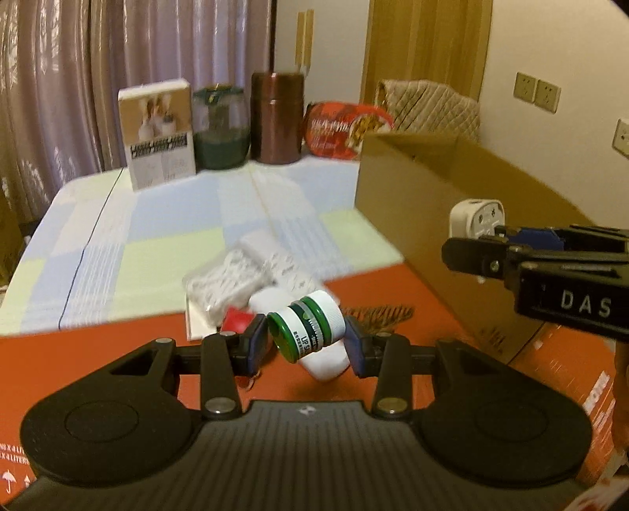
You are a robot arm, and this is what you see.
Between the small green-and-white jar at [307, 330] and the spot at pixel [542, 207], the nearer to the camera turns out to be the small green-and-white jar at [307, 330].
The spot at pixel [179, 127] lies at roughly 447 mm from the camera.
Of the spot at pixel [317, 73] and the spot at pixel [110, 112], the camera is farther from the spot at pixel [110, 112].
Looking through the camera, the spot at pixel [500, 275] is about 118 mm away.
